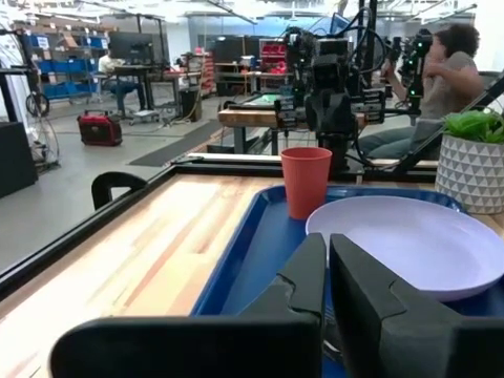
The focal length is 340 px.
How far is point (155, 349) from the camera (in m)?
0.036
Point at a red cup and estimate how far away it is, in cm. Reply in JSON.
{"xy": [307, 161], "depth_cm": 50.3}
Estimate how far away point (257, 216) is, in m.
0.546
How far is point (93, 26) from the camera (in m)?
4.864
